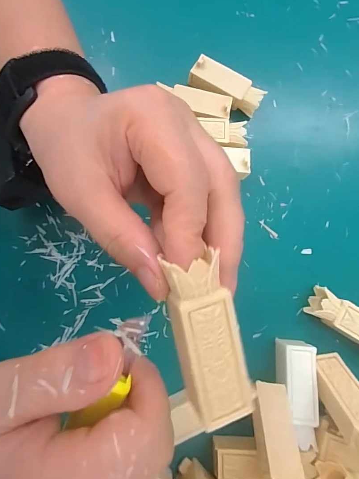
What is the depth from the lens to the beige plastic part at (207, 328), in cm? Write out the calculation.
Opposite edges: (192, 262), (227, 425)
Actual span across the view ≈ 6.3 cm
Span in the image = sqrt((227 - 192)^2 + (425 - 262)^2) = 167 px
Focal length ≈ 320 px
Distance from the camera = focal length * actual span / span in the image = 320 * 6.3 / 167 = 12.1 cm
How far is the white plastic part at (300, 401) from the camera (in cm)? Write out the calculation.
Opposite edges: (296, 340), (301, 451)
Actual span across the view ≈ 7.4 cm
Span in the image = sqrt((301 - 296)^2 + (451 - 340)^2) = 111 px
Distance from the camera = focal length * actual span / span in the image = 320 * 7.4 / 111 = 21.3 cm
